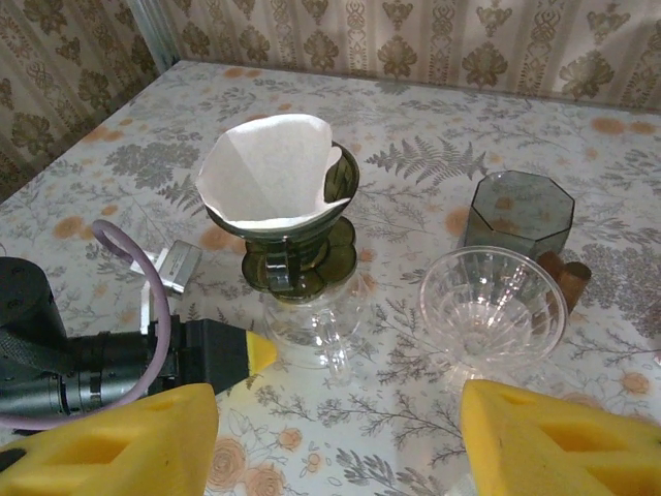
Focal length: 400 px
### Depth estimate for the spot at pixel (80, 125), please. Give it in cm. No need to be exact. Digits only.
73

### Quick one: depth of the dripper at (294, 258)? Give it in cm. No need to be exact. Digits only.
26

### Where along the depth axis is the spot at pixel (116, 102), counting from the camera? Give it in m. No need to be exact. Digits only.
0.79

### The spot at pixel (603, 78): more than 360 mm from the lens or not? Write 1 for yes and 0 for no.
1

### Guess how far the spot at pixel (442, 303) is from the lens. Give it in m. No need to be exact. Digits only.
0.33

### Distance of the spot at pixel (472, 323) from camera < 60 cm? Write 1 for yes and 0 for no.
1

